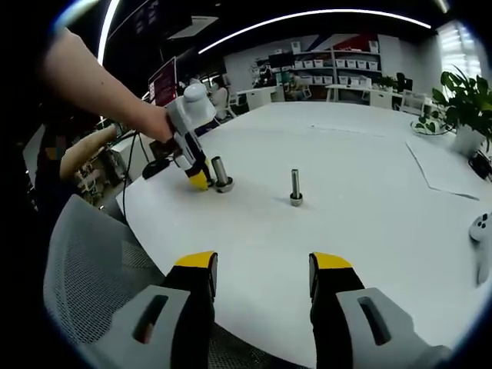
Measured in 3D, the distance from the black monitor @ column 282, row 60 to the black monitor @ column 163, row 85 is 445 centimetres.
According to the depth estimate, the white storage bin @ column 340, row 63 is 349 centimetres from the camera.
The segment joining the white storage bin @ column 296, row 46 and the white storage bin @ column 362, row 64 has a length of 220 centimetres.
